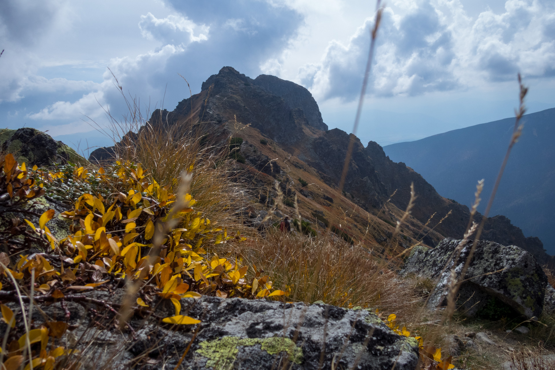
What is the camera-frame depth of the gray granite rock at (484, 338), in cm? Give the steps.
Edge pixels: (475, 337), (496, 343)
Real size across the view ≈ 31.7 cm
Apparent size = √((496 − 475)² + (343 − 337)²) = 22 px
Focal length ≈ 260 px
Depth = focal length × real size / apparent size = 260 × 31.7 / 22 = 374.6 cm
